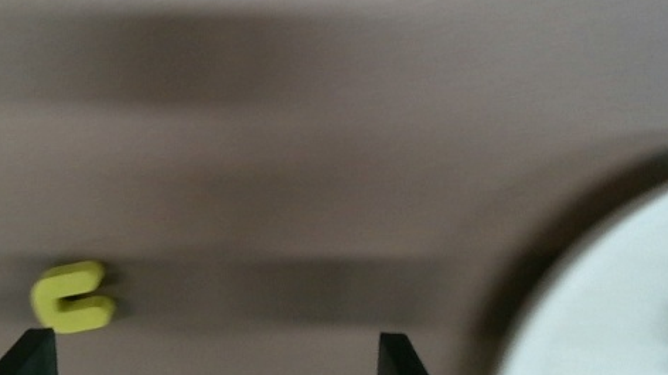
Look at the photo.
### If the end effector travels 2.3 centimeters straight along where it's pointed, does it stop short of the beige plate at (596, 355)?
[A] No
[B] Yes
[B]

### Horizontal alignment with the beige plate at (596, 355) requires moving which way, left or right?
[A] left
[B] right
[B]

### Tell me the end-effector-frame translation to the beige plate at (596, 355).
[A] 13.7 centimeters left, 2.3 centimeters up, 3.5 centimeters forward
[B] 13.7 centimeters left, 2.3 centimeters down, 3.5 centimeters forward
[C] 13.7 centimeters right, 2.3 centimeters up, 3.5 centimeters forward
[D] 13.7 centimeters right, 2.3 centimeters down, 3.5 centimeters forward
[D]

